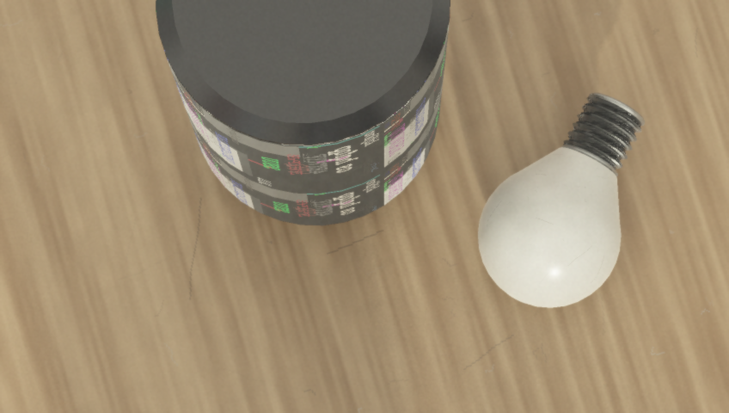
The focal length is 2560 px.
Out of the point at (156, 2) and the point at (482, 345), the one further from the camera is the point at (482, 345).
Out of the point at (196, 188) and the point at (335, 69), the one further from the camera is the point at (196, 188).
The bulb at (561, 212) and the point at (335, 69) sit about 104 mm from each other.
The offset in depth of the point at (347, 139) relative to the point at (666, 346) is -108 mm.
